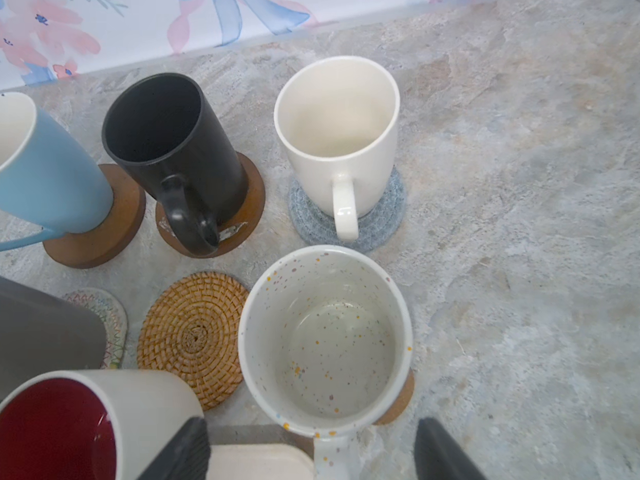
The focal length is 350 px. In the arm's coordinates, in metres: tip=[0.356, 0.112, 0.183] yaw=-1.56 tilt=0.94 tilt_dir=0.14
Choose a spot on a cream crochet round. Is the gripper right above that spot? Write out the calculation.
Cream crochet round: pixel (108, 315)
Going straight down, the gripper lands at: (335, 430)
Error right in the picture ≈ -0.210 m
Error up in the picture ≈ 0.085 m
Picture right, in the arm's axes = (cos(yaw), sin(yaw)) = (cos(-1.56), sin(-1.56)) = (0.011, -1.000)
Picture up, in the arm's axes = (-sin(yaw), cos(yaw)) = (1.000, 0.011)
Move = error right × picture right + error up × picture up = -0.210 × (0.011, -1.000) + 0.085 × (1.000, 0.011) = (0.083, 0.211) m
New position = tip + move = (0.356, 0.112) + (0.083, 0.211) = (0.439, 0.323) m
Length of the move = √(0.083² + 0.211²) = 0.227 m
Lined up (within 0.02 m)? 0.227 ≥ 0.02, so no
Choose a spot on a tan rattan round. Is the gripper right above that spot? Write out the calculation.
Tan rattan round: pixel (191, 336)
Going straight down, the gripper lands at: (335, 430)
Error right in the picture ≈ -0.128 m
Error up in the picture ≈ 0.065 m
Picture right, in the arm's axes = (cos(yaw), sin(yaw)) = (cos(-1.56), sin(-1.56)) = (0.011, -1.000)
Picture up, in the arm's axes = (-sin(yaw), cos(yaw)) = (1.000, 0.011)
Move = error right × picture right + error up × picture up = -0.128 × (0.011, -1.000) + 0.065 × (1.000, 0.011) = (0.064, 0.129) m
New position = tip + move = (0.356, 0.112) + (0.064, 0.129) = (0.420, 0.241) m
Length of the move = √(0.064² + 0.129²) = 0.144 m
Lined up (within 0.02 m)? 0.144 ≥ 0.02, so no
